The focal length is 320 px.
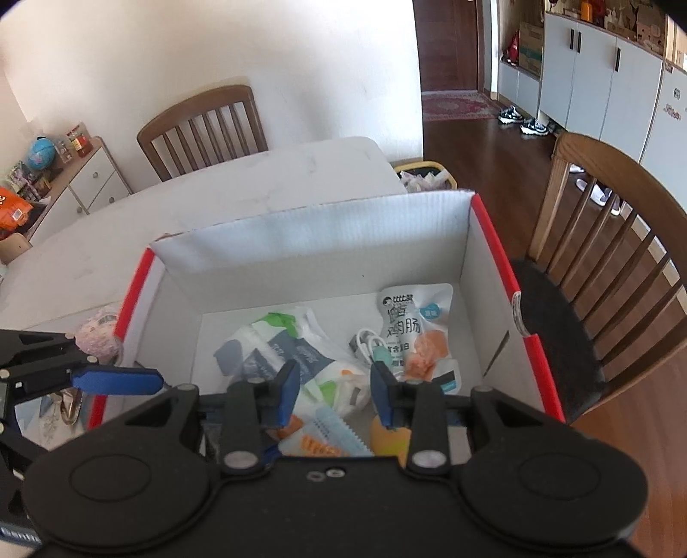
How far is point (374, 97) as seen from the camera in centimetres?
102.7

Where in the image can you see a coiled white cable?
(369, 343)

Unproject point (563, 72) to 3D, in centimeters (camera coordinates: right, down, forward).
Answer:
(143.4, -139.2, 125.9)

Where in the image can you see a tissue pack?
(279, 356)

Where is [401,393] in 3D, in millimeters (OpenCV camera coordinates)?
(21, 32, 98)

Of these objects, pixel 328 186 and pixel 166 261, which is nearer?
pixel 166 261

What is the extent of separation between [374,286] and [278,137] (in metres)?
1.05

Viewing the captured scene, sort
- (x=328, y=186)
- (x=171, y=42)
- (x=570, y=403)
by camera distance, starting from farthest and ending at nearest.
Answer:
(x=171, y=42) > (x=570, y=403) > (x=328, y=186)

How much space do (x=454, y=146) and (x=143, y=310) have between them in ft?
6.84

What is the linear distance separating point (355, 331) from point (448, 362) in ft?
0.29

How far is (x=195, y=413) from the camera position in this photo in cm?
7.8

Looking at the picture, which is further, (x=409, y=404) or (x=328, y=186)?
(x=328, y=186)

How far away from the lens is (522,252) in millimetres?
1266

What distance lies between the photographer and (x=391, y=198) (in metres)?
0.22

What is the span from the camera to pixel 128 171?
1.11 metres

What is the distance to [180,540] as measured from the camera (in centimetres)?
3.2

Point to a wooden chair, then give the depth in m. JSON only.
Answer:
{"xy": [601, 266], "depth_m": 0.481}

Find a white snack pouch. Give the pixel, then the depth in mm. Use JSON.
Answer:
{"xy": [408, 326], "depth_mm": 256}

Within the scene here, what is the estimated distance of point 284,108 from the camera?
103.6 cm

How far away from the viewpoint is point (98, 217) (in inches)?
21.57

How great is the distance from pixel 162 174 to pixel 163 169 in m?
0.02
